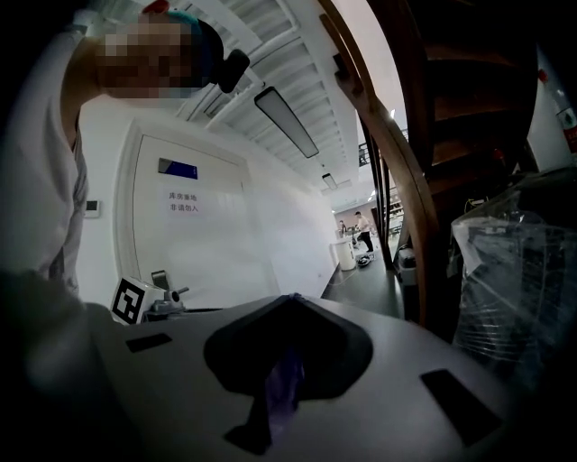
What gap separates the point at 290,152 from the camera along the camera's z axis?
216.9 centimetres

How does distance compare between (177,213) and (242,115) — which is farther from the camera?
(242,115)

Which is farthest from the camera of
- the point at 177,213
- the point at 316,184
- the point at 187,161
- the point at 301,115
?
the point at 316,184

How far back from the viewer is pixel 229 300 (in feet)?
2.71

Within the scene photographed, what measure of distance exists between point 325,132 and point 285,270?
2.07 metres

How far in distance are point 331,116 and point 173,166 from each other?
1.92 m

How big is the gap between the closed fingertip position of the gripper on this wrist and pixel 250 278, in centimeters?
104.8

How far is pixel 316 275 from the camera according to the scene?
2.25 metres

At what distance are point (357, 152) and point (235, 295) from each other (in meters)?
2.87

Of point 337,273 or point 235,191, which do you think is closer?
point 235,191

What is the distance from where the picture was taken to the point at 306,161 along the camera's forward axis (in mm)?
2594

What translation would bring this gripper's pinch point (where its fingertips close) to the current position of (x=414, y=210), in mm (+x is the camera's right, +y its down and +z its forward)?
(712, -170, 528)

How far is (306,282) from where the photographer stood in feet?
6.18

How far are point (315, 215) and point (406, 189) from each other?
255.8 centimetres

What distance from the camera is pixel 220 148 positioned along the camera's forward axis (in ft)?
3.58

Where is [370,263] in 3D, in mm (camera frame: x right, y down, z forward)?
(2034, 831, 3216)

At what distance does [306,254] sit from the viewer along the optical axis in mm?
2142

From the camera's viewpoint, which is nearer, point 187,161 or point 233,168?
point 187,161

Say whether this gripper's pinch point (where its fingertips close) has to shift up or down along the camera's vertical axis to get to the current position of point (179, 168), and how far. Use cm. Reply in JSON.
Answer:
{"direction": "up", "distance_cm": 48.0}

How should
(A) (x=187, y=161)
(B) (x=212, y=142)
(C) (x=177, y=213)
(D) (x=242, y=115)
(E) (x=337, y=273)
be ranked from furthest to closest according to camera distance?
1. (E) (x=337, y=273)
2. (D) (x=242, y=115)
3. (B) (x=212, y=142)
4. (A) (x=187, y=161)
5. (C) (x=177, y=213)

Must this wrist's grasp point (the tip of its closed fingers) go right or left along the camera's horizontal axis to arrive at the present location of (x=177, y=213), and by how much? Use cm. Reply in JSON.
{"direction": "left", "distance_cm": 68.5}

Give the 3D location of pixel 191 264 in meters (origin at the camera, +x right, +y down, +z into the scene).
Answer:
(-0.589, 0.198, 0.684)

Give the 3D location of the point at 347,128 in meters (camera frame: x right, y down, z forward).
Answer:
(0.803, -1.490, 1.642)

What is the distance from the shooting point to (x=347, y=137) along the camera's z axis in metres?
1.89

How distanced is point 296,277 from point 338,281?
4.846ft

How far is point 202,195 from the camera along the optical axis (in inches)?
33.77

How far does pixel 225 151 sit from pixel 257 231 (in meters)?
0.86
